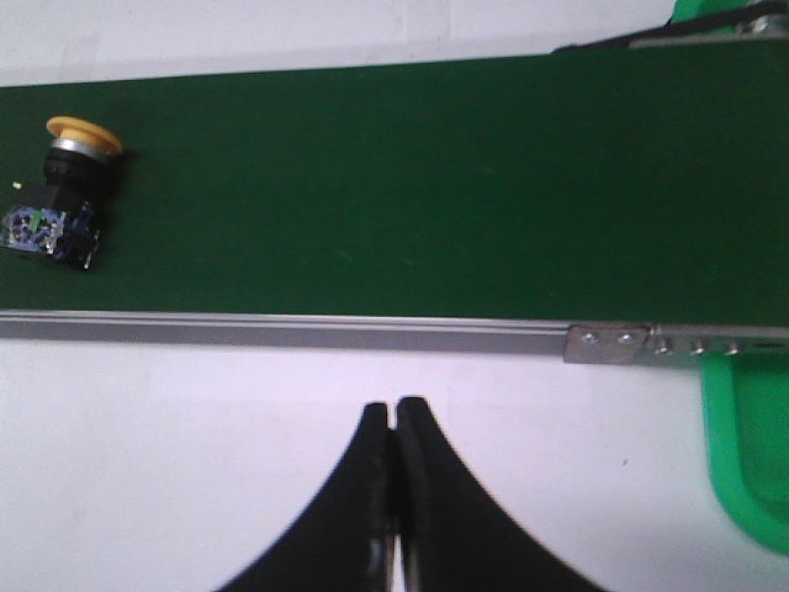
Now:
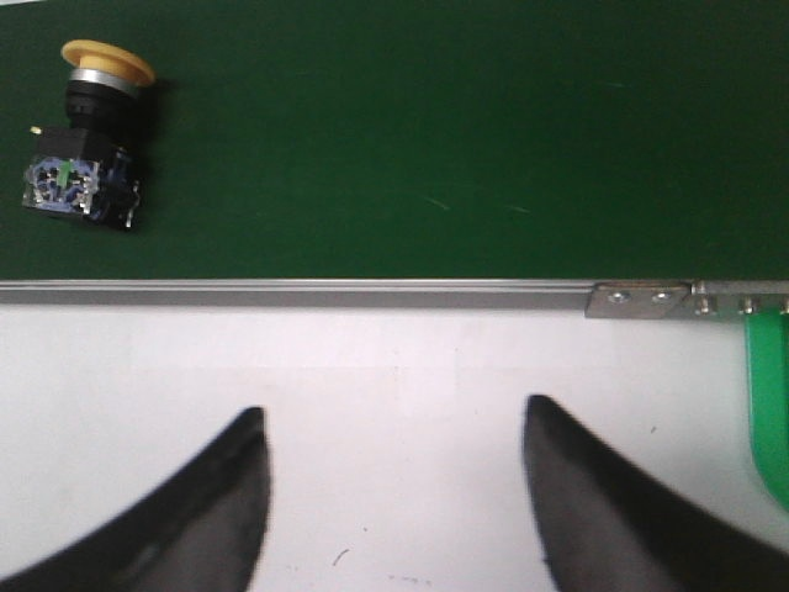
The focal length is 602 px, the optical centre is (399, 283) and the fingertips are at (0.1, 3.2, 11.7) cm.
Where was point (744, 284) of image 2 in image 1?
[693, 327]
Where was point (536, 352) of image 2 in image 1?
[520, 392]
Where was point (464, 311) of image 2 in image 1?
[454, 354]
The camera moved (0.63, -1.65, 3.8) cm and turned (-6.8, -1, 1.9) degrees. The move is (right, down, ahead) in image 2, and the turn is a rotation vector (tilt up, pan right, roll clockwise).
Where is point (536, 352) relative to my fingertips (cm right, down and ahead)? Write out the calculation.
Same point in image 1: (520, 392)
Lens distortion: small
Corrected for the turn = (520, 392) rotated by (6.8, 1, -1.9) degrees = (532, 316)
Parallax in y = 316 - 352 = -36 px
Pixels from centre = 316 - 283 = 33 px
Depth = (focal length * move down - pixels from centre * move ahead) / parallax = (602 * (-1.65) - 33 * 3.8) / (-36) = (-993.3 - 125.4) / (-36) = -1118.7 / (-36) = 31.1 cm
Right of the camera = (x - centre x) * depth / focal length = (536 - 399) * 31.1 / 602 = 7.1 cm
Down from the camera = (y - centre y) * depth / focal length = (352 - 283) * 31.1 / 602 = 3.6 cm
Offset = (right, down, depth) - fingertips = (7.1, 3.6, 31.1) - (0.1, 3.2, 11.7) = (7.0, 0.4, 19.4) cm
Between the fingers? no
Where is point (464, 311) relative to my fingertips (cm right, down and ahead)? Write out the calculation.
Same point in image 1: (454, 354)
Lens distortion: small
Corrected for the turn = (454, 354) rotated by (6.8, 1, -1.9) degrees = (465, 280)
Parallax in y = 280 - 311 = -31 px
Pixels from centre = 280 - 283 = -3 px
Depth = (focal length * move down - pixels from centre * move ahead) / parallax = (602 * (-1.65) - (-3) * 3.8) / (-31) = (-993.3 - (-11.4)) / (-31) = -981.9 / (-31) = 31.7 cm
Right of the camera = (x - centre x) * depth / focal length = (464 - 399) * 31.7 / 602 = 3.4 cm
Down from the camera = (y - centre y) * depth / focal length = (311 - 283) * 31.7 / 602 = 1.5 cm
Offset = (right, down, depth) - fingertips = (3.4, 1.5, 31.7) - (0.1, 3.2, 11.7) = (3.3, -1.7, 20.0) cm
Between the fingers? no
